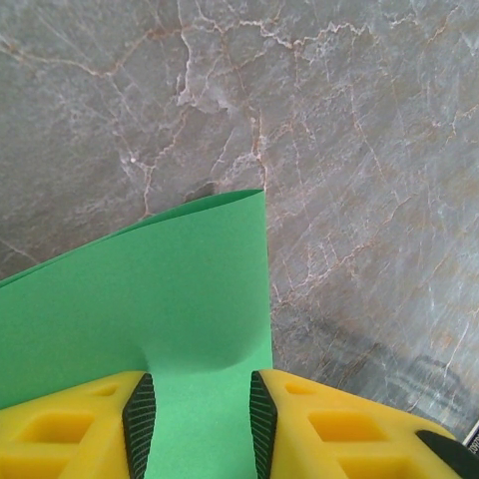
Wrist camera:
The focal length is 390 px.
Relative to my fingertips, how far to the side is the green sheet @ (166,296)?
Left: 0.7 cm.
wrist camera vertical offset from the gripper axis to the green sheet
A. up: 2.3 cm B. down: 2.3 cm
A. up: 2.3 cm
